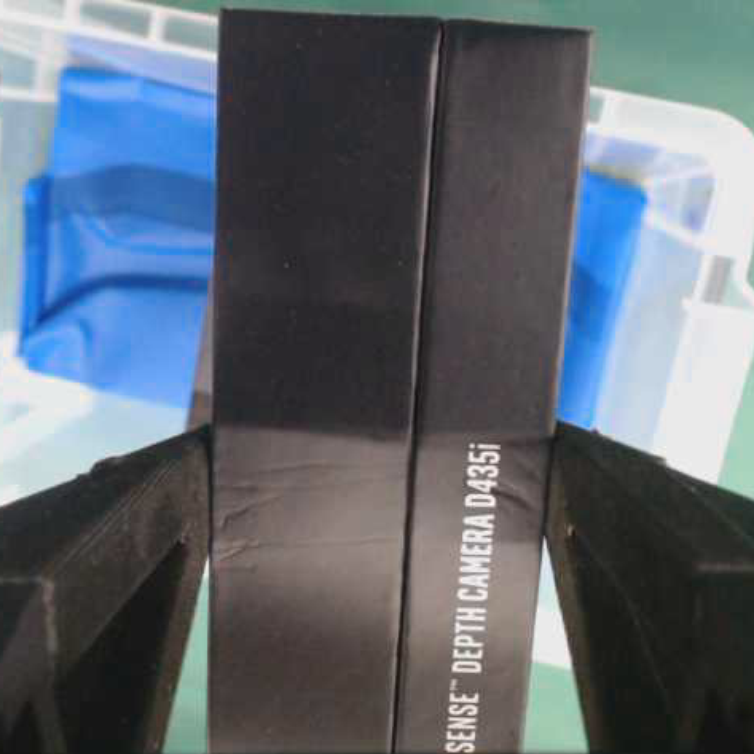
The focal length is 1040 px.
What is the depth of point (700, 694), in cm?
8.9
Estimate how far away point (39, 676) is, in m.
0.088
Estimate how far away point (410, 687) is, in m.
0.162
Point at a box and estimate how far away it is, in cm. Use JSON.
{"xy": [515, 80], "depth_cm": 12.6}
